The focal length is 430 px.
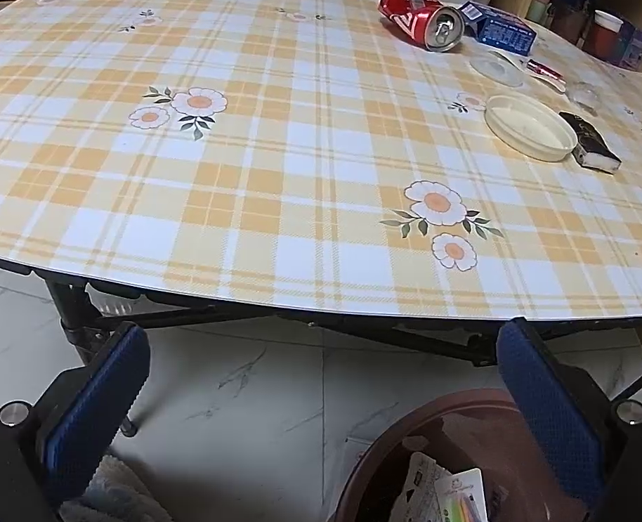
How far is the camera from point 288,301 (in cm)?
18.7

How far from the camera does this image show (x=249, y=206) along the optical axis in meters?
0.220

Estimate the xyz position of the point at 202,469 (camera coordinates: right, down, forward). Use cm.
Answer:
(-16.8, 30.8, 56.1)

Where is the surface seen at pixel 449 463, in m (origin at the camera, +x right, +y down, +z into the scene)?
(0.139, 0.227, 0.427)

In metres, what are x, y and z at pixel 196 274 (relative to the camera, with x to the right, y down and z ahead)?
(-0.055, 0.007, 0.186)

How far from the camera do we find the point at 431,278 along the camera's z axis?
8.28 inches

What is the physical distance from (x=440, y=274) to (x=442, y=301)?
0.055 ft

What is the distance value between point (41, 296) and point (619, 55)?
4.235ft

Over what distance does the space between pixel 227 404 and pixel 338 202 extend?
1.636 ft

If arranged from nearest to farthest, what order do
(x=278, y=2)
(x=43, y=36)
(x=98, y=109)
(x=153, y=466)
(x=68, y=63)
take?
(x=98, y=109) < (x=68, y=63) < (x=43, y=36) < (x=278, y=2) < (x=153, y=466)

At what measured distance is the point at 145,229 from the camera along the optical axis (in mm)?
196

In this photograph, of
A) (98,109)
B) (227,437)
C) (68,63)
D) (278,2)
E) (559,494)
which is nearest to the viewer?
(98,109)

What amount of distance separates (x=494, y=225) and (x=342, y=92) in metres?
0.160

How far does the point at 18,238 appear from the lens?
174 millimetres

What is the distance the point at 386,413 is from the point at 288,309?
0.551m

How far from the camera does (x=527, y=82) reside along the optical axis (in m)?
0.426

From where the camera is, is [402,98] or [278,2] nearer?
[402,98]

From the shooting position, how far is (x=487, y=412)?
1.158 ft

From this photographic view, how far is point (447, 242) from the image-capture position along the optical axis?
22.9cm

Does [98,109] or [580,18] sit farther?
[580,18]

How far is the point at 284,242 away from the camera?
0.208 meters

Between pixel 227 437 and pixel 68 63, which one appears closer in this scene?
pixel 68 63

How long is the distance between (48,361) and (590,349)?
1.058 metres
